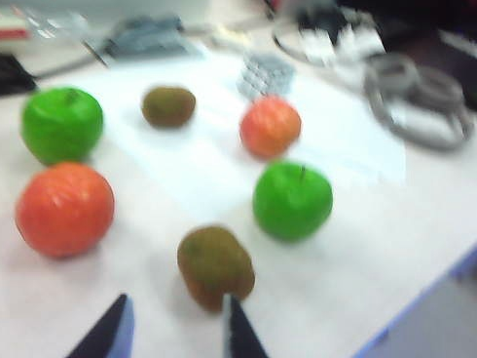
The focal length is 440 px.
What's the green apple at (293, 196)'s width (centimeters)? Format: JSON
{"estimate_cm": 7.3}
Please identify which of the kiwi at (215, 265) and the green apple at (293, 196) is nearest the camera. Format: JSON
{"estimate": "kiwi"}
